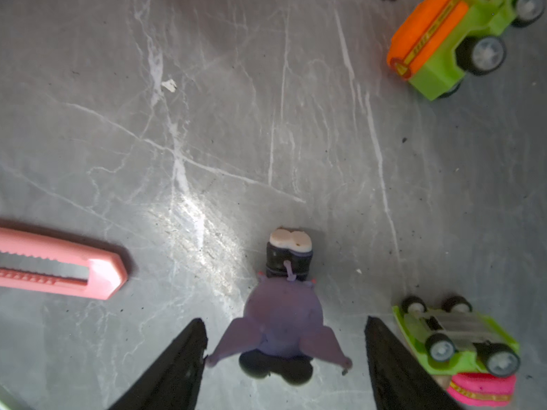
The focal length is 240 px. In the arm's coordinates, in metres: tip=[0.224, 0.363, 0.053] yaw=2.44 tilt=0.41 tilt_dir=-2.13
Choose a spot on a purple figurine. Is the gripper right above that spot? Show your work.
Purple figurine: at (279, 335)
Spot straight below the gripper: (282, 326)
Gap right in the picture ≈ -0.001 m
Gap up in the picture ≈ -0.003 m
Picture right, in the arm's axes = (cos(yaw), sin(yaw)) = (cos(2.44), sin(2.44)) = (-0.764, 0.645)
Picture up, in the arm's axes = (-sin(yaw), cos(yaw)) = (-0.645, -0.764)
Move = gap right · picture right + gap up · picture up = -0.001 · (-0.764, 0.645) + (-0.003) · (-0.645, -0.764) = (0.003, 0.002) m
Goal = tip + move = (0.224, 0.363) + (0.003, 0.002) = (0.227, 0.365) m
Length of the move = √(0.003² + 0.002²) = 0.004 m
Lined up (within 0.02 m)? 0.004 < 0.02, so yes
